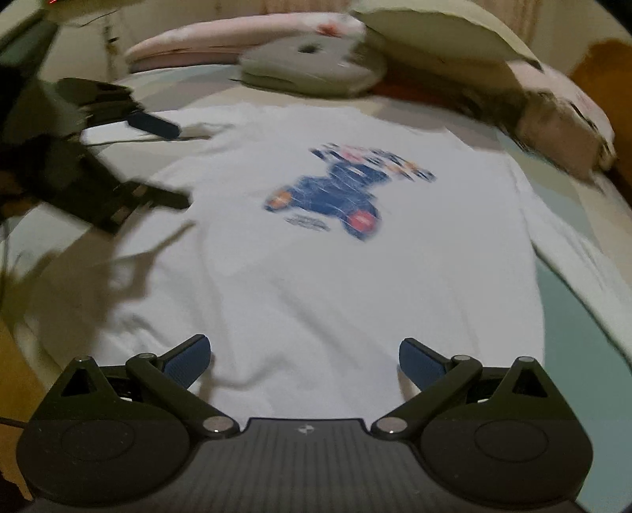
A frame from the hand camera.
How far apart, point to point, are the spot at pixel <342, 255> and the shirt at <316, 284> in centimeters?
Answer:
3.4
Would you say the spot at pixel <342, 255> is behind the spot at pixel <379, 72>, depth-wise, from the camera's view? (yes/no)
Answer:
no
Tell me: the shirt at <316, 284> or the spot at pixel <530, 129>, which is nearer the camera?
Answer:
shirt at <316, 284>
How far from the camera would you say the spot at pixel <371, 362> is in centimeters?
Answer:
15.8
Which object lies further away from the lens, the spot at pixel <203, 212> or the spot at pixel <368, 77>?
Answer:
spot at pixel <368, 77>
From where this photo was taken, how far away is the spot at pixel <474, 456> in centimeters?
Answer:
4.1
